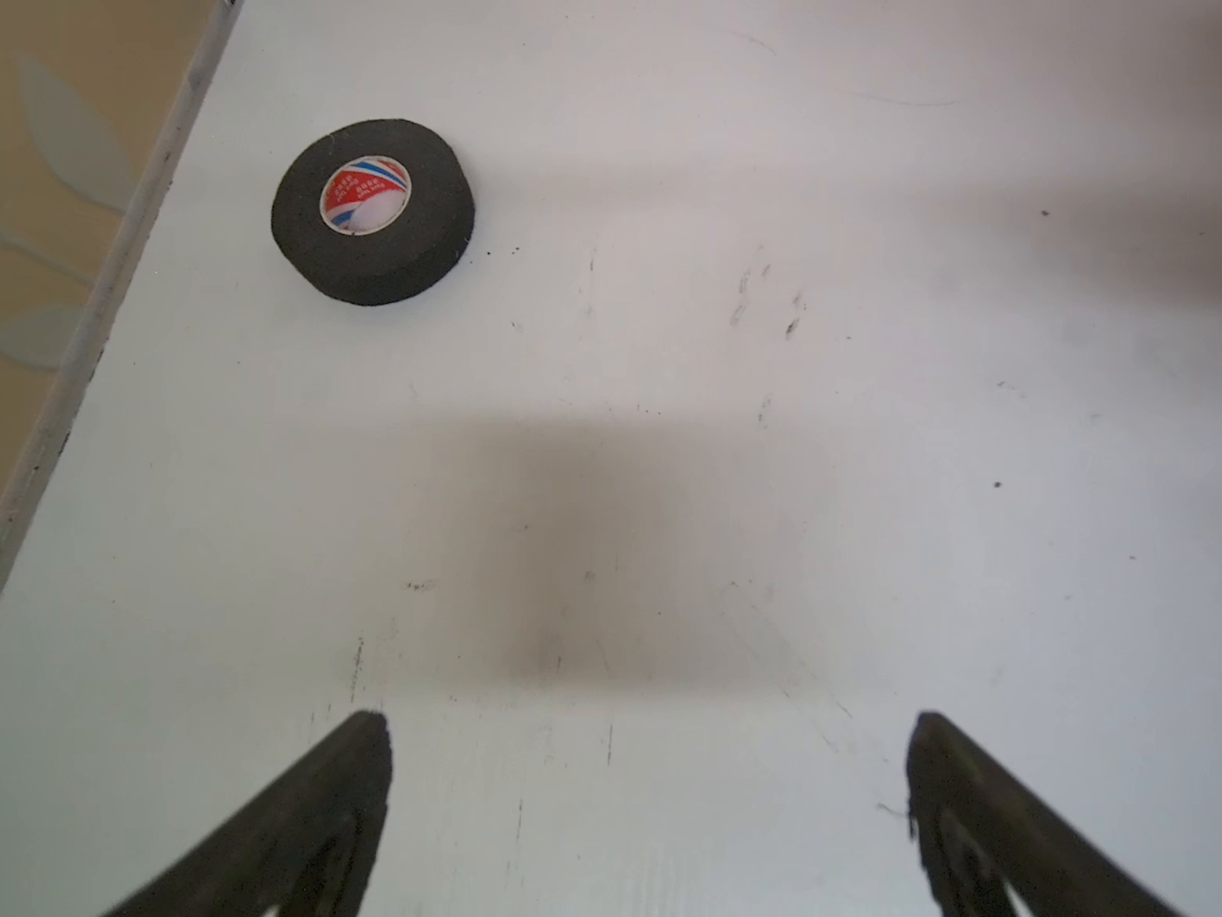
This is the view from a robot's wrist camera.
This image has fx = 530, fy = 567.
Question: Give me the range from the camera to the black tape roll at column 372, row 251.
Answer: Approximately 234 millimeters.

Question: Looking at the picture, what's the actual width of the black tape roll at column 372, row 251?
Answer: Roughly 86 millimeters.

